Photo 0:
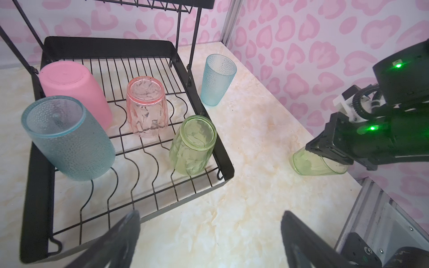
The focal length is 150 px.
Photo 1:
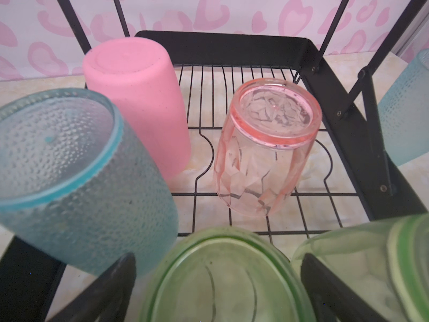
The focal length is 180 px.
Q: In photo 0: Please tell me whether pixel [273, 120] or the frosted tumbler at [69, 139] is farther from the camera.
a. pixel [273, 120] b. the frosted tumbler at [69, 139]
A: a
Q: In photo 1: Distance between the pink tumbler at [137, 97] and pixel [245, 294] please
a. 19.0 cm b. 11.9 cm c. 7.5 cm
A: b
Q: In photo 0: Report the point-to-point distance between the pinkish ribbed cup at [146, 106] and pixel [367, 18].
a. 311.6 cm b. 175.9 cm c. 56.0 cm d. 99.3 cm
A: c
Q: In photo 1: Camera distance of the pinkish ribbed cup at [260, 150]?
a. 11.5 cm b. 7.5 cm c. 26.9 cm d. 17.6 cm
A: a
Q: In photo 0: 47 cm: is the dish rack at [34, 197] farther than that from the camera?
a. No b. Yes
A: a
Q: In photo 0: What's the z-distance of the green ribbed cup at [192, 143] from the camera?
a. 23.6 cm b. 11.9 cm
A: a
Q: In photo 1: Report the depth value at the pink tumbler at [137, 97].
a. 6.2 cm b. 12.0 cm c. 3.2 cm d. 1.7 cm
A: b
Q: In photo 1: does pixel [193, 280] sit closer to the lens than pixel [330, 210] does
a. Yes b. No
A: a
